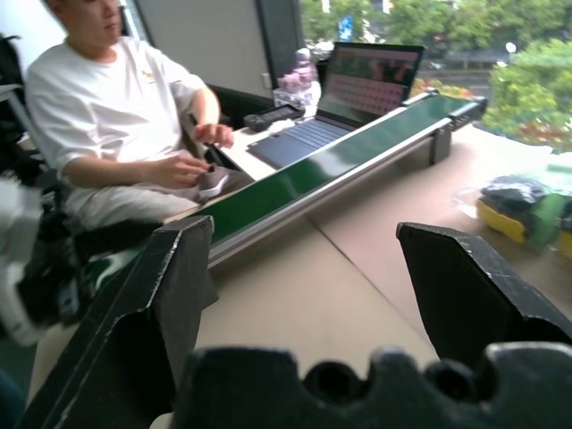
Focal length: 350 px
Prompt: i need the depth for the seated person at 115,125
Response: Estimated at 91.5 cm.

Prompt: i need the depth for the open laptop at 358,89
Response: Estimated at 93.9 cm.

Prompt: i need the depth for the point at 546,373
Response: Estimated at 5.3 cm.

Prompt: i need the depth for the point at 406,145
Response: Estimated at 51.1 cm.

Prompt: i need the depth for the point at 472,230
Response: Estimated at 43.2 cm.

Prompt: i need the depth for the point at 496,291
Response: Estimated at 6.4 cm.

